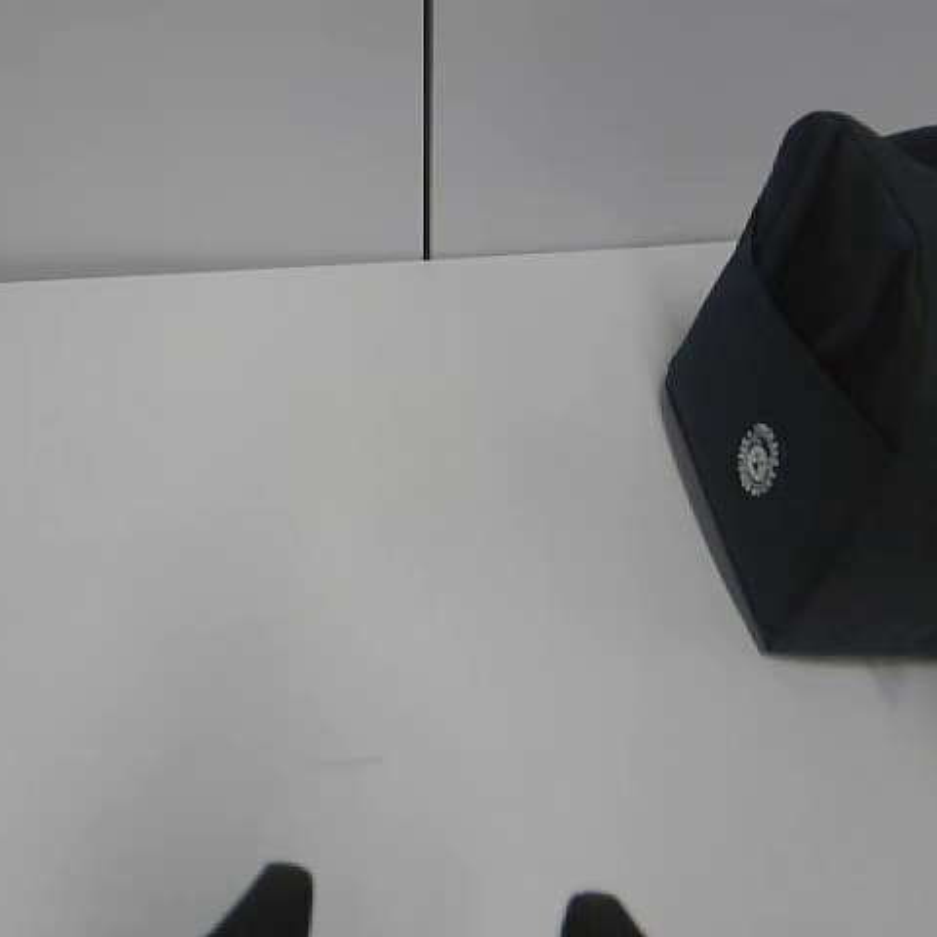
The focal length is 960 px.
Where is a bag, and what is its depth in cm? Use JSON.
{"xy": [865, 451], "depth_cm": 36.8}
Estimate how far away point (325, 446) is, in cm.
55.2
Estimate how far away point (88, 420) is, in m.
0.569
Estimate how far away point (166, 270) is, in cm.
70.9
